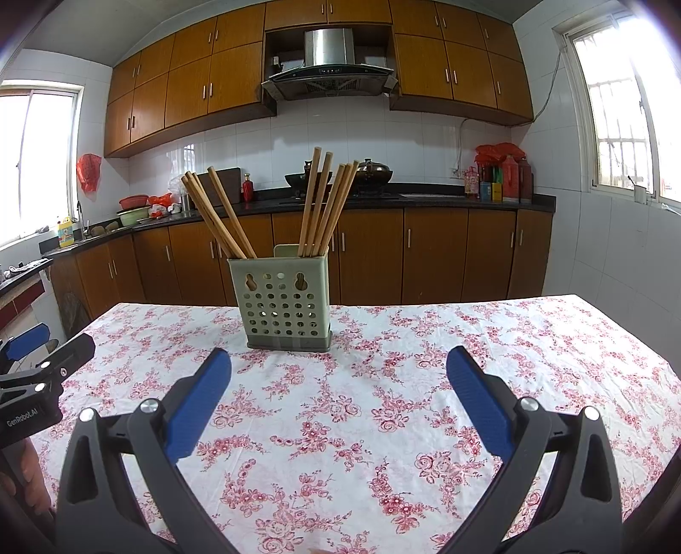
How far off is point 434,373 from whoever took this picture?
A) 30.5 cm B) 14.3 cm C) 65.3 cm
A)

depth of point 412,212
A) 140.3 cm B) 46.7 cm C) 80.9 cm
A)

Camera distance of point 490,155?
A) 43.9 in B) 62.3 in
B)

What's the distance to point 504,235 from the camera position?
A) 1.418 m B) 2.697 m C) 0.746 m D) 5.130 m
A)

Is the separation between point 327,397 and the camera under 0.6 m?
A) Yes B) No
A)

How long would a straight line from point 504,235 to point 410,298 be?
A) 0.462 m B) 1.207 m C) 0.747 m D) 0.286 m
C)

